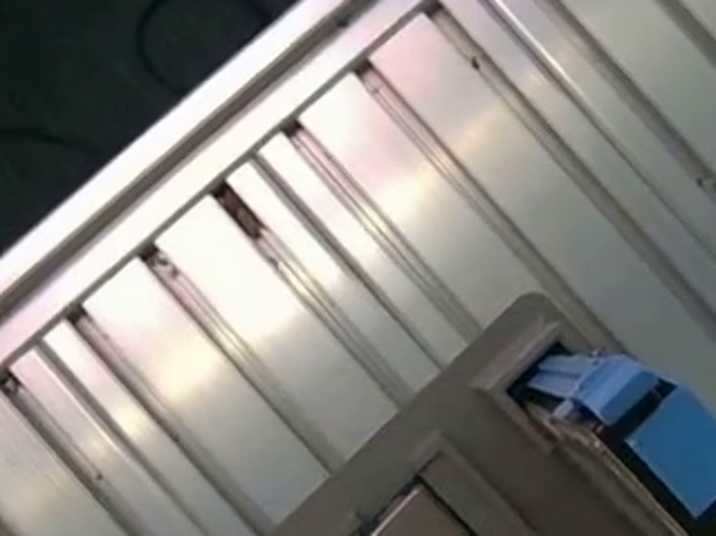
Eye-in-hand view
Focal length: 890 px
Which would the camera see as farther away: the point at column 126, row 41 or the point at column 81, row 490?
The point at column 126, row 41
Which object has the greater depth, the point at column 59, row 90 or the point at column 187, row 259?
The point at column 59, row 90
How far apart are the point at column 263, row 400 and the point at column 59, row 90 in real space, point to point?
100.9 centimetres
